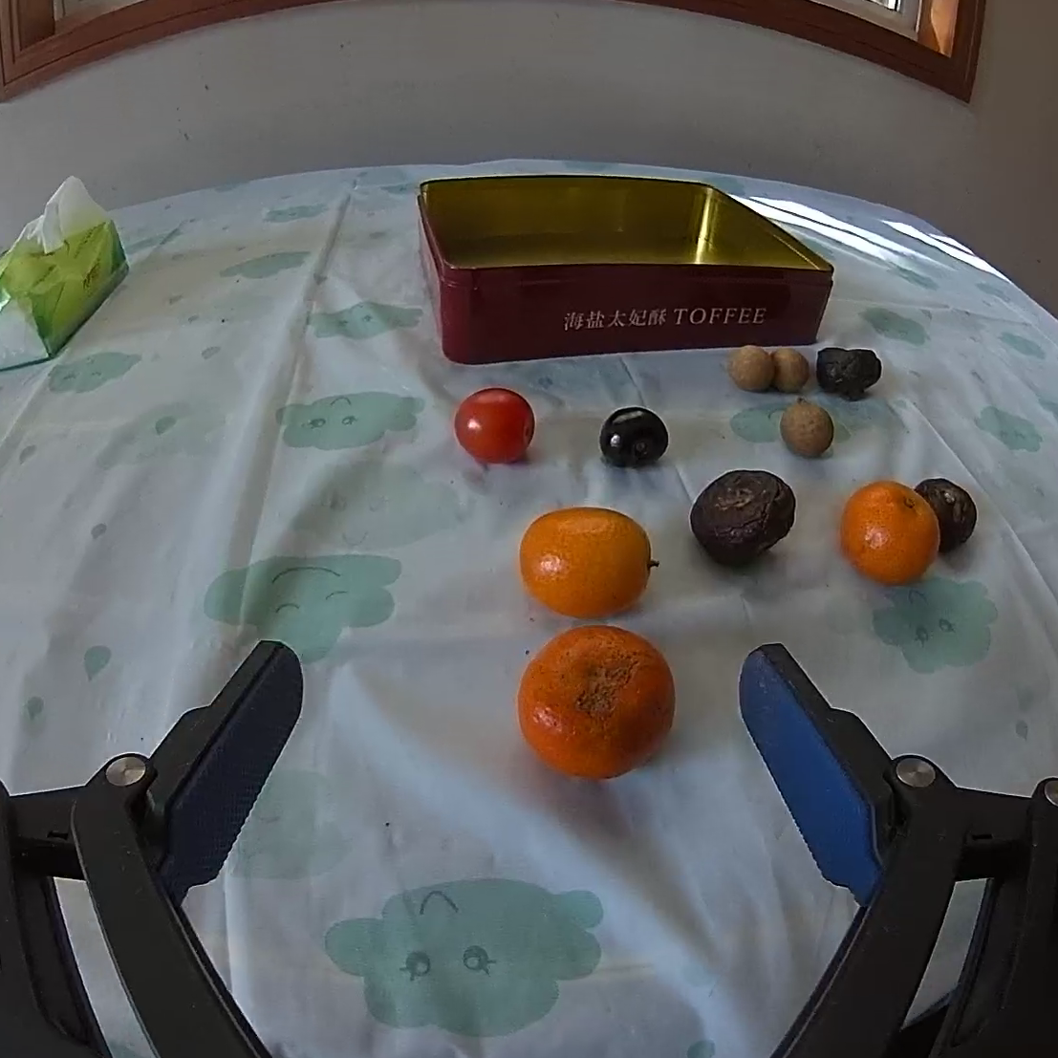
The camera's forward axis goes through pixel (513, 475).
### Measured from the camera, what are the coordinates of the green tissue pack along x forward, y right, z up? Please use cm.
(30.5, -32.7, 15.7)

